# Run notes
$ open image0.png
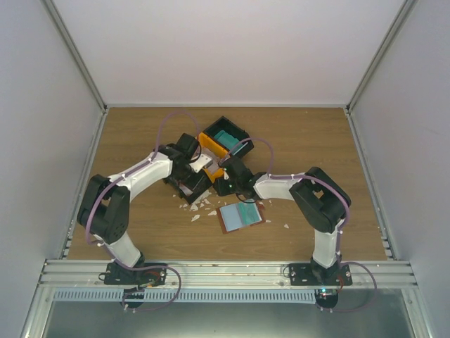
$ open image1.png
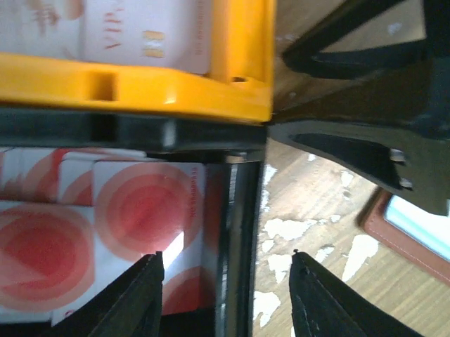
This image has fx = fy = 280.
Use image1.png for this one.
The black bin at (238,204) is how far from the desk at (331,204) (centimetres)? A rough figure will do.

8

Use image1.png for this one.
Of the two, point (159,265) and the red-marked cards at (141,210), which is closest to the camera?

point (159,265)

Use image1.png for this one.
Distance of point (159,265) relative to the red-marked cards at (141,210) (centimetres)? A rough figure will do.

5

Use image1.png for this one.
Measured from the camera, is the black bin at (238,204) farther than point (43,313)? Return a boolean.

False

